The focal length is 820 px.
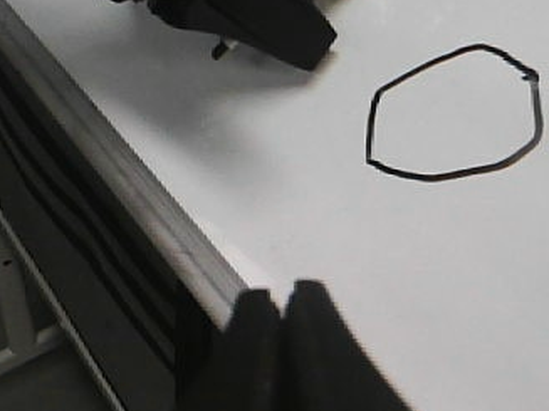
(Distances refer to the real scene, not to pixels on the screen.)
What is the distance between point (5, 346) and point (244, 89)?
100.1 centimetres

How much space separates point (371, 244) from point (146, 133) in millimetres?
133

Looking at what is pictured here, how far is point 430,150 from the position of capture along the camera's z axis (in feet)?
1.087

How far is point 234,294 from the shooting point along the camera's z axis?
0.351m

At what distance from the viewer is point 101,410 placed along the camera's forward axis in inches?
47.10

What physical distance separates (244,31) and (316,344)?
254 mm

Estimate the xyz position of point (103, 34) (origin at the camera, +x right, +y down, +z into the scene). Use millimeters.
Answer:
(-92, -92, 437)

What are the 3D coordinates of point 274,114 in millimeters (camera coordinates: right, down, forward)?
(0, -41, 370)

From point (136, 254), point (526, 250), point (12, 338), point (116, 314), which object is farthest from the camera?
point (12, 338)

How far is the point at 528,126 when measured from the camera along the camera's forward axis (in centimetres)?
31.6

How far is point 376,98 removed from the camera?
1.144 feet

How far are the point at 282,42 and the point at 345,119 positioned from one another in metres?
0.043

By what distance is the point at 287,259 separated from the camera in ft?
1.138

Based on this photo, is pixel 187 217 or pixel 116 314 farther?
pixel 116 314

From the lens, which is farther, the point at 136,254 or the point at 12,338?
the point at 12,338

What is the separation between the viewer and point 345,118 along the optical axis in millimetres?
353

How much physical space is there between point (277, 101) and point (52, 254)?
47.4cm

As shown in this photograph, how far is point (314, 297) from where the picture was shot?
0.363ft

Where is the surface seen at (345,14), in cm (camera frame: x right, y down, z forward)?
(3.2, -8.7, 36.8)

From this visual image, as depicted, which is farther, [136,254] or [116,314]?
[116,314]

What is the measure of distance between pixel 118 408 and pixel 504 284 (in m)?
0.571

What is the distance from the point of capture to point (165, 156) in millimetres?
392

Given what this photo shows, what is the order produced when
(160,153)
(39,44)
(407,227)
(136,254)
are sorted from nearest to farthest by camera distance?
(407,227) < (160,153) < (39,44) < (136,254)
